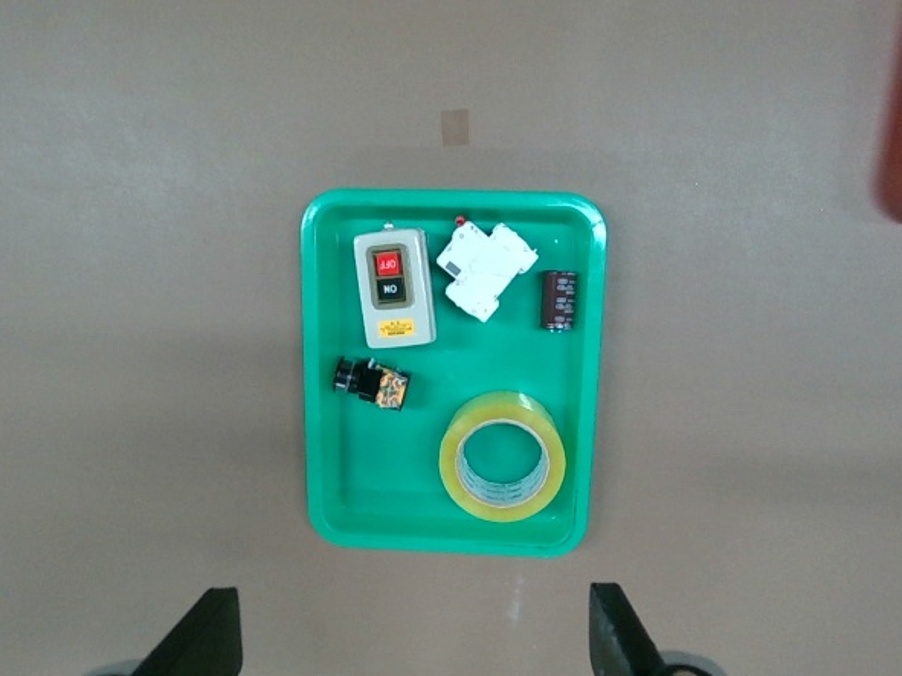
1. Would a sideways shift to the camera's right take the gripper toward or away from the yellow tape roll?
toward
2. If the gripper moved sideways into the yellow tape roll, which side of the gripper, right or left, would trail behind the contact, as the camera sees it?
left
